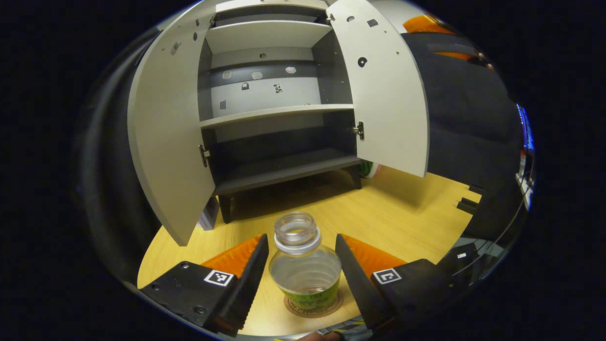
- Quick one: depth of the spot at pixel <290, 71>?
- roughly 56.8 centimetres
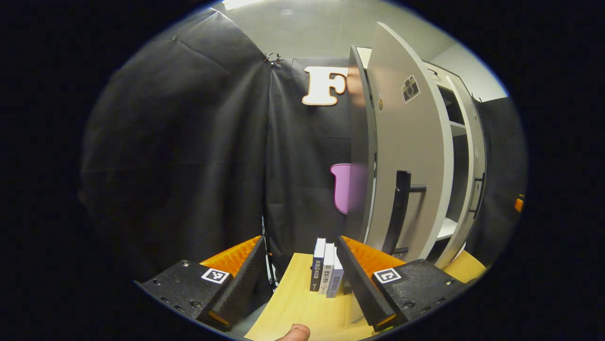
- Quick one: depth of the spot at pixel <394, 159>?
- roughly 24.3 centimetres
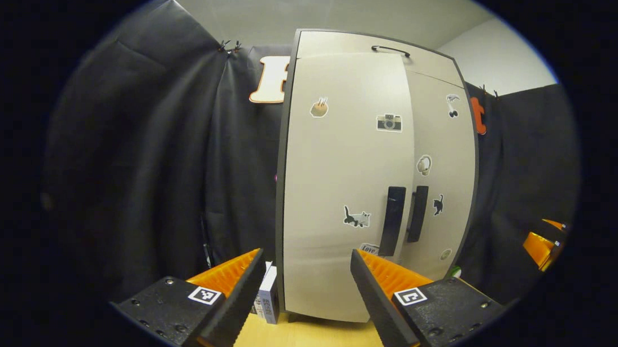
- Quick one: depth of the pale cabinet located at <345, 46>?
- roughly 35.5 centimetres
